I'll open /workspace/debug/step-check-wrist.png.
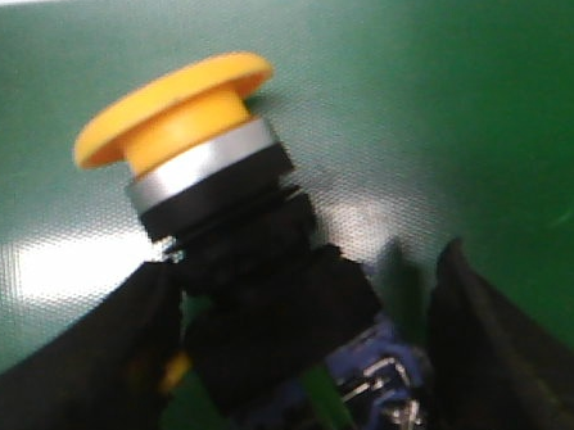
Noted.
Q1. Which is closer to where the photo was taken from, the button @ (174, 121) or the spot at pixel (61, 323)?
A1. the button @ (174, 121)

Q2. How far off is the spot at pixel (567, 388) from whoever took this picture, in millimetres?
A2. roughly 76 millimeters

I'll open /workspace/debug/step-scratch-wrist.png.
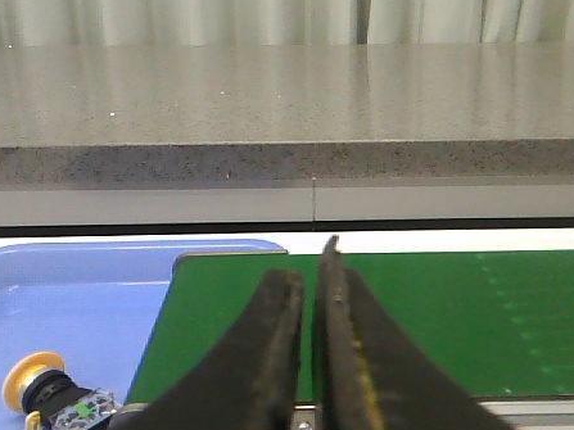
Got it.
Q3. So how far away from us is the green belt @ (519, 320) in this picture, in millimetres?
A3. roughly 361 millimeters

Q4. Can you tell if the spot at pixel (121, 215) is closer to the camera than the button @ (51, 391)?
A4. no

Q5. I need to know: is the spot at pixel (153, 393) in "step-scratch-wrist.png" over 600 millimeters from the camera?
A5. no

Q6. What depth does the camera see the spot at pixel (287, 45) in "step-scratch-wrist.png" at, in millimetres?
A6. roughly 1081 millimeters

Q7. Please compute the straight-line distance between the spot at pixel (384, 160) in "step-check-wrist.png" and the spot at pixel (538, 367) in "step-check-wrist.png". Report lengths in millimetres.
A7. roughly 77 millimeters

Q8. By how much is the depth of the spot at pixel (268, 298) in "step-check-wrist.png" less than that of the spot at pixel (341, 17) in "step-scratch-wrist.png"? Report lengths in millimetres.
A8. 948 millimeters

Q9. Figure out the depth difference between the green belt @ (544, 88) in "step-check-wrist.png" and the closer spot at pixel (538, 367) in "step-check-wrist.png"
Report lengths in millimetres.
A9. roughly 70 millimeters

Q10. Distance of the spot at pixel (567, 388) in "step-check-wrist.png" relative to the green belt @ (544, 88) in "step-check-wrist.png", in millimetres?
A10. roughly 95 millimeters

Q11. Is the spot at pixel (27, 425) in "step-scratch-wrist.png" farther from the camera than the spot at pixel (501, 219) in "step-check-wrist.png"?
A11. yes

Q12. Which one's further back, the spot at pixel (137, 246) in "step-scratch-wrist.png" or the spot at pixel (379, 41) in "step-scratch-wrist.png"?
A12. the spot at pixel (379, 41) in "step-scratch-wrist.png"

